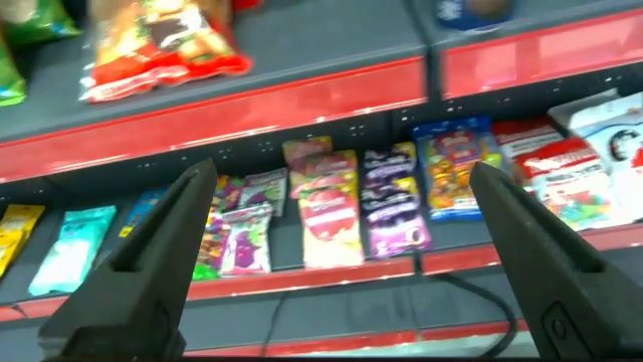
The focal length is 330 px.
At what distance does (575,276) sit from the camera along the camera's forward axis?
80mm

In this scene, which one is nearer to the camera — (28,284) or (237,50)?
(237,50)

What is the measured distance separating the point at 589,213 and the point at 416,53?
1.660 feet

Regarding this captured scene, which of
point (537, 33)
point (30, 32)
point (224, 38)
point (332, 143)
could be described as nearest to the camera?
point (537, 33)

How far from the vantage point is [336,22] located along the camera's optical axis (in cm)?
33.2

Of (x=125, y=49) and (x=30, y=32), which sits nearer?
(x=125, y=49)

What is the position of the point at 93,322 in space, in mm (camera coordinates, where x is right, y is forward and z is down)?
(-46, 67, 27)

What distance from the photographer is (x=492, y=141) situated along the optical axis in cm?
66.7

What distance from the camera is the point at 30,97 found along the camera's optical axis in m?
0.381

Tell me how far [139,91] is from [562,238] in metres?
0.358

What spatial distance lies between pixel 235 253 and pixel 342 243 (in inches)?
8.32

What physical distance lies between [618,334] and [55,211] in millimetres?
1082

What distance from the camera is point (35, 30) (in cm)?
45.1

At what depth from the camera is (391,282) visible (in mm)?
964

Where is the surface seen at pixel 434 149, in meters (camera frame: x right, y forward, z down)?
(0.232, 0.676, -0.080)

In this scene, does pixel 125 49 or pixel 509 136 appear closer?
pixel 125 49

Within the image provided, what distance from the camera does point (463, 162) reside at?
0.648 m

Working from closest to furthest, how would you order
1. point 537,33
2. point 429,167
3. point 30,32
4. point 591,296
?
point 591,296 < point 537,33 < point 30,32 < point 429,167

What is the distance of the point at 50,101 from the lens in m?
0.364

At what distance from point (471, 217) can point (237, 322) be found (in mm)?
736

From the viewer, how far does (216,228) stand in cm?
70.4

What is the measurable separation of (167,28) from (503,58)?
292 mm

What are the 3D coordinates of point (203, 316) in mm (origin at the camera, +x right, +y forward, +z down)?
(-362, 1018, 392)
